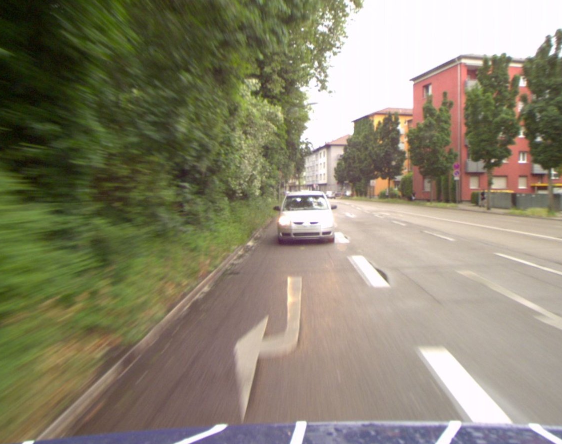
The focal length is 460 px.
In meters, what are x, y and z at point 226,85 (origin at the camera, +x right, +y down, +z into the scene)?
(-1.34, -3.44, 11.32)

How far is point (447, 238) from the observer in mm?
14434

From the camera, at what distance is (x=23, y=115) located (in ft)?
15.2

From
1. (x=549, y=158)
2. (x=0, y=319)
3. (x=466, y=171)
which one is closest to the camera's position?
(x=0, y=319)

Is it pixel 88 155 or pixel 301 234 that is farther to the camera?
pixel 301 234

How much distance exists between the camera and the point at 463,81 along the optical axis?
149 ft

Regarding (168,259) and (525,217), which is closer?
(168,259)

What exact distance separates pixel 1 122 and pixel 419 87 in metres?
55.4

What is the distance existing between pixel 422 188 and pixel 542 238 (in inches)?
1634

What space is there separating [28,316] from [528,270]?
8.48 meters

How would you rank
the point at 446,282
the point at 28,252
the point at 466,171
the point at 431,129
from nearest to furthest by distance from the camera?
the point at 28,252 < the point at 446,282 < the point at 431,129 < the point at 466,171

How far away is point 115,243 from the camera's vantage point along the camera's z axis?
17.9ft

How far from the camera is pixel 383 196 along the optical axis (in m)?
71.2

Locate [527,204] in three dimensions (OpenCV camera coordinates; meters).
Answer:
(17.70, -1.32, 31.67)

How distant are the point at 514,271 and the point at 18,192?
825cm

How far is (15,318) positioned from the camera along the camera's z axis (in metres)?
2.98

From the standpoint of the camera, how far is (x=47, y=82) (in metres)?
4.64

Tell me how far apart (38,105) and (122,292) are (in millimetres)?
2327

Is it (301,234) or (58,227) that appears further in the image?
(301,234)

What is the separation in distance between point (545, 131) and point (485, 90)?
848 cm

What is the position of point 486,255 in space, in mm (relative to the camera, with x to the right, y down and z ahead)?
(4992, 772, 10843)

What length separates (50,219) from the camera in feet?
15.5

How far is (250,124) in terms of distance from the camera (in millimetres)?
14795
